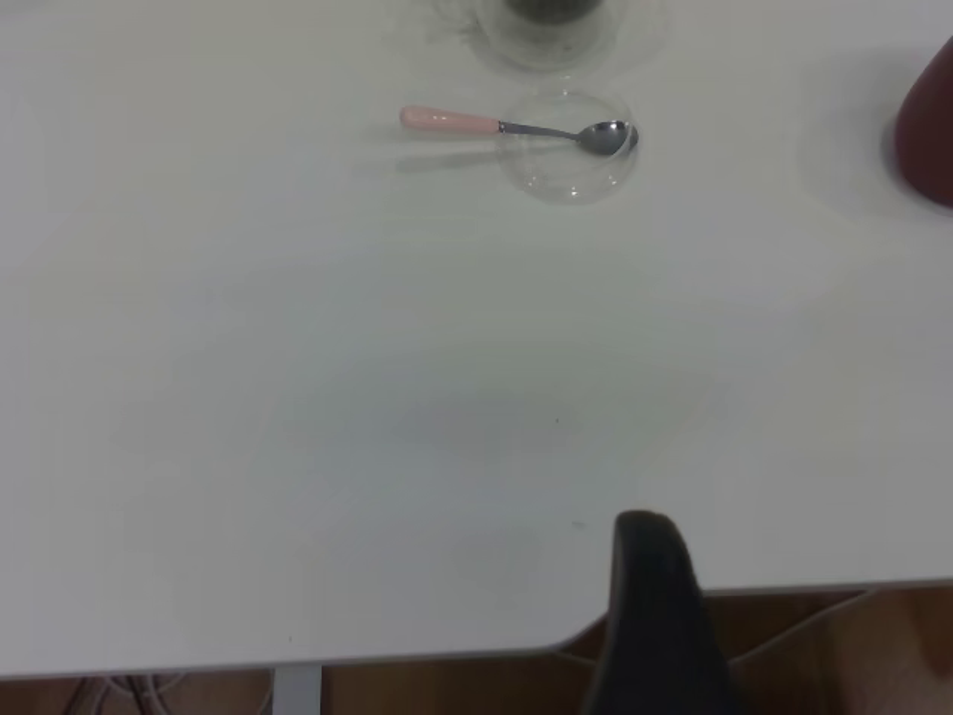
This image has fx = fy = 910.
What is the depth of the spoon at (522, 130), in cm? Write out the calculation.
Actual size ≈ 15.1 cm
Opposite edges: (403, 122), (638, 139)
Size in pixels = √((638 − 403)² + (139 − 122)²) = 236 px
Depth = focal length × actual size / size in pixels = 910 × 15.1 / 236 = 58.2 cm
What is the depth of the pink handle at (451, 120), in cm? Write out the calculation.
Actual size ≈ 6.5 cm
Opposite edges: (400, 115), (499, 126)
Size in pixels = √((499 − 400)² + (126 − 115)²) = 100 px
Depth = focal length × actual size / size in pixels = 910 × 6.5 / 100 = 59.1 cm
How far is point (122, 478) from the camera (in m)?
0.493
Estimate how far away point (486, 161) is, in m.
0.580
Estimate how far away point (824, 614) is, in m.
1.423
